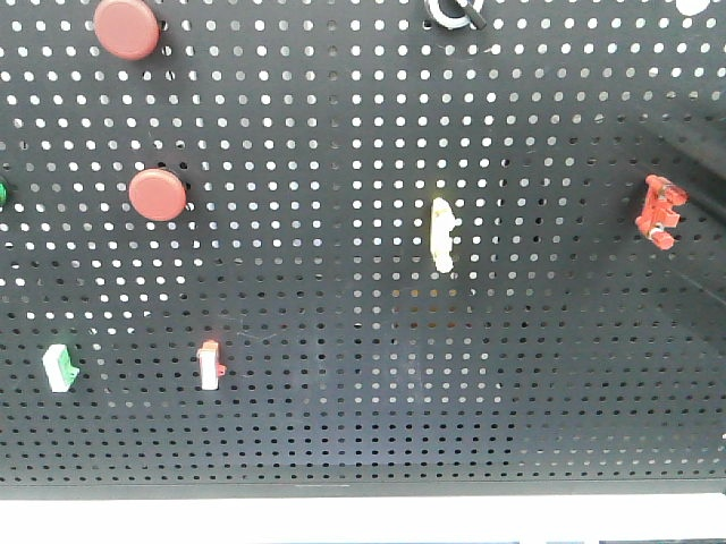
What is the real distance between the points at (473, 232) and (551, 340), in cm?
12.7
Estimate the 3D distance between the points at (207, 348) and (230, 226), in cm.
11.6
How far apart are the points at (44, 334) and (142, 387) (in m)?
0.091
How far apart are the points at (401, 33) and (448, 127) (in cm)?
7.3
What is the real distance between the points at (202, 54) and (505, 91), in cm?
21.1
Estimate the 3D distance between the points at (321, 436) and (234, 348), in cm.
12.4
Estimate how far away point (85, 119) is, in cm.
39.4
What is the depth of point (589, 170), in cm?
42.3
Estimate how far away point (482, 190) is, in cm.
42.3
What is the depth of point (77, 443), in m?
0.528
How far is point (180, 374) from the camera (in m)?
0.493
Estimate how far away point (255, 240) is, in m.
0.436
